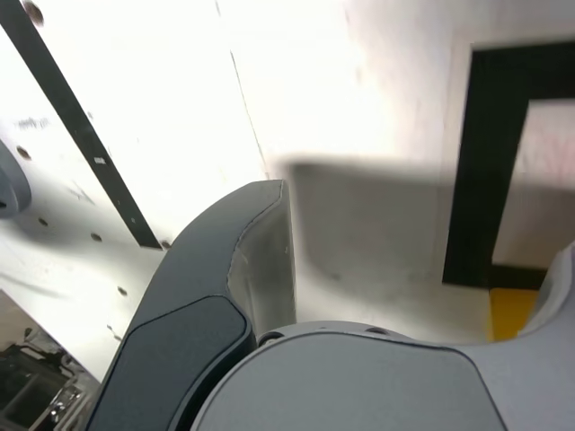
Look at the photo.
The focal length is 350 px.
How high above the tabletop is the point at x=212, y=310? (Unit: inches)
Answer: 3.4 in.
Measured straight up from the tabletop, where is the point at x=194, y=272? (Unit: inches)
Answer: 3.1 in.
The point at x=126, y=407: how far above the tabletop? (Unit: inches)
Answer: 4.3 in.
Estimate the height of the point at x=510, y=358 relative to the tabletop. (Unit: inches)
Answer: 3.3 in.
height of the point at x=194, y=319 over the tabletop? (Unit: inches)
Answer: 3.6 in.
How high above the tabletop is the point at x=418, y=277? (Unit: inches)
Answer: 0.0 in.
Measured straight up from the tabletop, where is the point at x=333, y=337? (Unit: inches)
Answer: 3.5 in.
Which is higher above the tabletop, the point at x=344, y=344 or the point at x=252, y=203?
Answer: The point at x=344, y=344.
